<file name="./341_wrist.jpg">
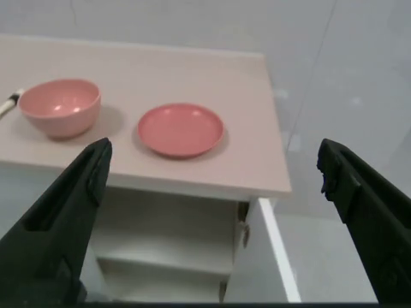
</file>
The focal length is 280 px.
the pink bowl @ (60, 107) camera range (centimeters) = 57.0
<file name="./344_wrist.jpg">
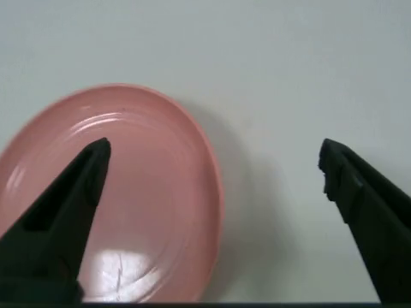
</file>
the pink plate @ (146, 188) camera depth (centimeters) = 18.6
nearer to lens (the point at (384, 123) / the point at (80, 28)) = point at (384, 123)
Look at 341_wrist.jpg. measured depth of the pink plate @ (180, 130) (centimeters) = 57.4
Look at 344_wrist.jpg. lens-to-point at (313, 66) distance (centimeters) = 20.3
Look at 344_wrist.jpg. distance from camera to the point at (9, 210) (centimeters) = 18.2
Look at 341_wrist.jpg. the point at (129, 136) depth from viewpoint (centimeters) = 54.5
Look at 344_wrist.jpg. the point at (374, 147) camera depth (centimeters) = 16.7
